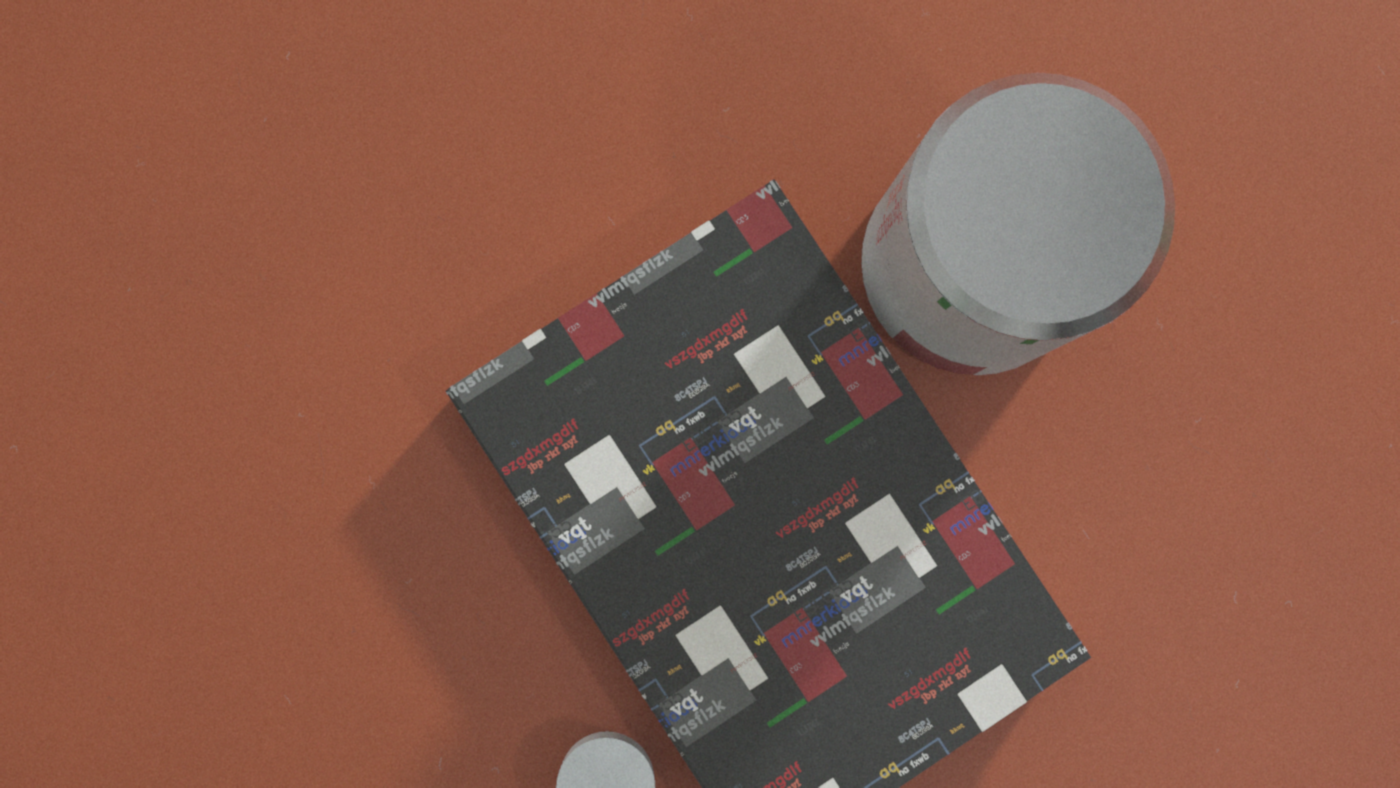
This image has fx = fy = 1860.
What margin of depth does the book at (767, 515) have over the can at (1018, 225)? approx. 7.6 cm
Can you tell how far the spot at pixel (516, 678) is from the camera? approx. 59.8 cm
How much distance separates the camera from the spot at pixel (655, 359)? approx. 58.3 cm
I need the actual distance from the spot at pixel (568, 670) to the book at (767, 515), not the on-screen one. approx. 8.4 cm
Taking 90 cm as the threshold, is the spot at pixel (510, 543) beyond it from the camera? no
